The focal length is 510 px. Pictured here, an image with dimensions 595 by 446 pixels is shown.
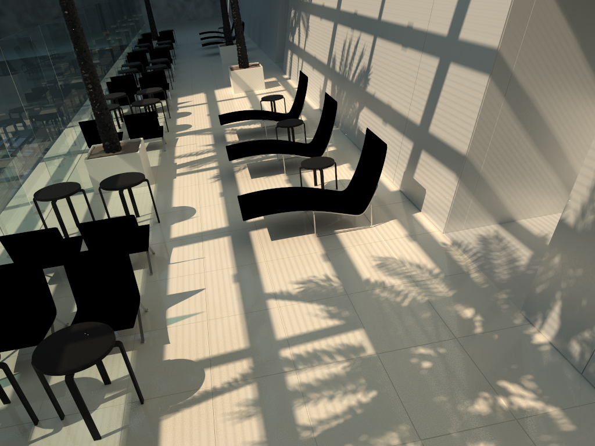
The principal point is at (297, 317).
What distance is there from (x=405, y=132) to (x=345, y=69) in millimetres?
3972

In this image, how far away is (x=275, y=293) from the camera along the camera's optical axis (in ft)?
20.0

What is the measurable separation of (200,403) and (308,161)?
16.7ft

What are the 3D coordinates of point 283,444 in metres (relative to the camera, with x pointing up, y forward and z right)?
(-1.05, 4.18, -0.11)

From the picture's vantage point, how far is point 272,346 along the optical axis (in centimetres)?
527

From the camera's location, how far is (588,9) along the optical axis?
5.63 m

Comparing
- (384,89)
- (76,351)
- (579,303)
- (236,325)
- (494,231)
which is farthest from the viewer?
(384,89)

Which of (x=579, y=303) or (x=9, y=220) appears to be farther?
(x=9, y=220)

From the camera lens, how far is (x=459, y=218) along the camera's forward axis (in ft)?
22.4

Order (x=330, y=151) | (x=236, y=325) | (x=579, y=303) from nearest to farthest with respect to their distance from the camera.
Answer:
1. (x=579, y=303)
2. (x=236, y=325)
3. (x=330, y=151)

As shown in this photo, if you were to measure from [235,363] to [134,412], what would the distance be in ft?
3.48

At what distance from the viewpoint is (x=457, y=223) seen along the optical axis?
6867 millimetres

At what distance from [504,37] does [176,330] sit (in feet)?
16.1

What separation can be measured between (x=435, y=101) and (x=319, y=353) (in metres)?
4.29

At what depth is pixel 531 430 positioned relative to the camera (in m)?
4.05

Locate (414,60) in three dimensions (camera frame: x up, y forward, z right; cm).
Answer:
(393, 775, 179)

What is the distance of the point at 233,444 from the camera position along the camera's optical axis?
4.24 metres

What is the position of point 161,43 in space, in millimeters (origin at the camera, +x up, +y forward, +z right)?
(12236, 22614, -6083)

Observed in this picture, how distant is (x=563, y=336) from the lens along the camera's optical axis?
4.71 metres

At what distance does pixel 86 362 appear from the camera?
161 inches

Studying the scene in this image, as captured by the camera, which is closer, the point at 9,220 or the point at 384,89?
the point at 9,220

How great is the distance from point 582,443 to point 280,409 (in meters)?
2.43

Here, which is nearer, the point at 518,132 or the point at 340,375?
the point at 340,375
